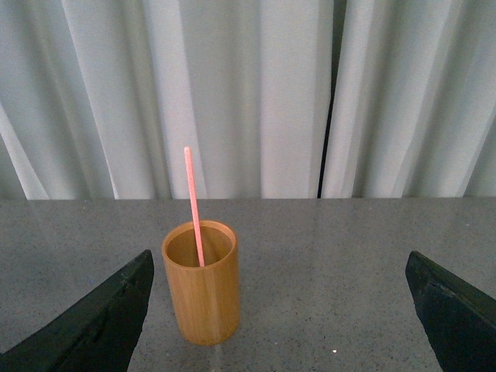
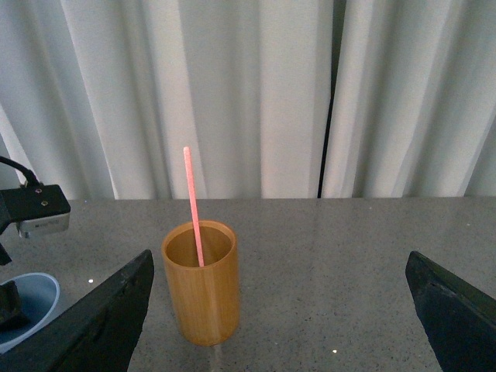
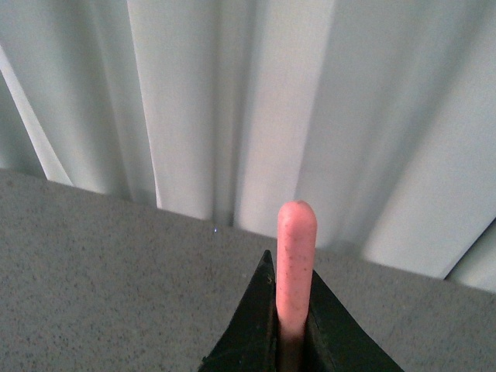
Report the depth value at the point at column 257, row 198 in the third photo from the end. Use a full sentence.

From the lens, the point at column 257, row 198 in the third photo from the end is about 68.6 cm away.

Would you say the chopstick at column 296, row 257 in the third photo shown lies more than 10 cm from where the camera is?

no

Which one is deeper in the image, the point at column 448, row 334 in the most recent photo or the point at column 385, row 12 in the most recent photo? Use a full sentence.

Of the point at column 385, row 12 in the most recent photo and the point at column 448, row 334 in the most recent photo, the camera is farther from the point at column 448, row 334 in the most recent photo.

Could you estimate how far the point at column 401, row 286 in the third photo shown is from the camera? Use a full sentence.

The distance between the lens and the point at column 401, row 286 in the third photo shown is 40.1 cm.

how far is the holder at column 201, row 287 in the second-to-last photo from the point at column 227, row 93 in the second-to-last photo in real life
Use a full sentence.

The distance from the point at column 227, row 93 in the second-to-last photo to the holder at column 201, row 287 in the second-to-last photo is 36.9 cm.

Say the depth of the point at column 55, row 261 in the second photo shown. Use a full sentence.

The z-distance from the camera to the point at column 55, row 261 in the second photo shown is 49.3 cm.

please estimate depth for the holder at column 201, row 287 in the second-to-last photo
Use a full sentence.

From the lens, the holder at column 201, row 287 in the second-to-last photo is about 31.1 cm away.

